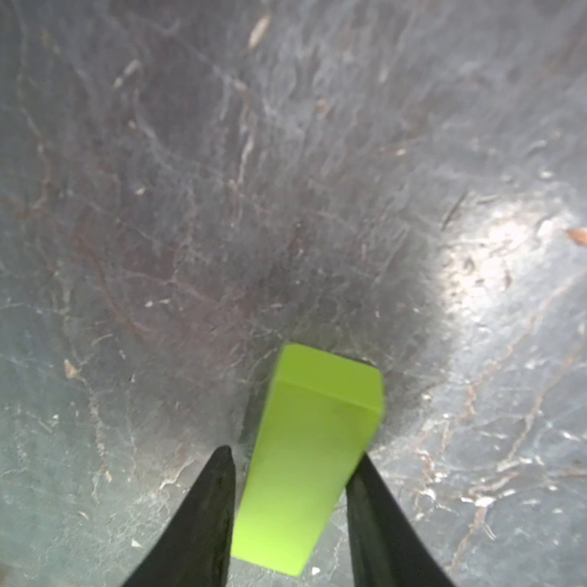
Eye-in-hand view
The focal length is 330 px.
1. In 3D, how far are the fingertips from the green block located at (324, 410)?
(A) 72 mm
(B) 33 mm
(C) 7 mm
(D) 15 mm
(B)
